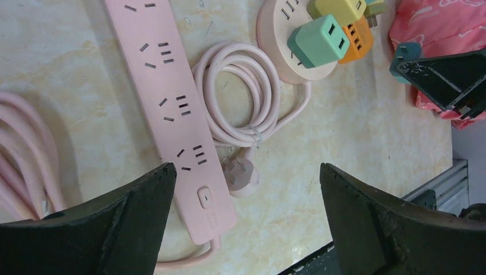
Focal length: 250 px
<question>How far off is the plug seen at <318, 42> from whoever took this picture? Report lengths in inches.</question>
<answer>9.1in</answer>
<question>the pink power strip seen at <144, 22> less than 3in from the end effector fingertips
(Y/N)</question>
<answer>N</answer>
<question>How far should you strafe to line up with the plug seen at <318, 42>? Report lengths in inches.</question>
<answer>2.6in to the right</answer>
